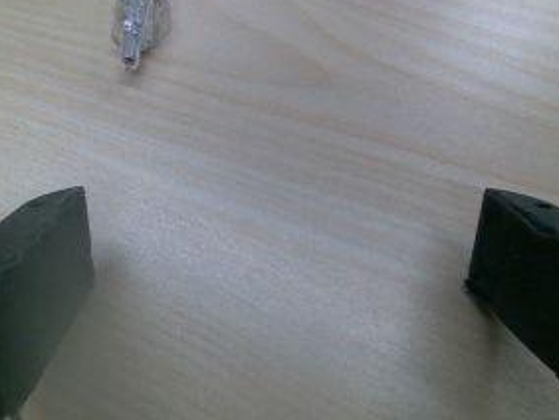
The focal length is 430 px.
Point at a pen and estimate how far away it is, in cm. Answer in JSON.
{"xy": [139, 18], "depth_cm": 13.4}
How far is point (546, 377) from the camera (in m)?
0.092
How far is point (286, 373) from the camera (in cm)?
9.2
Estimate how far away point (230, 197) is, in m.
0.112
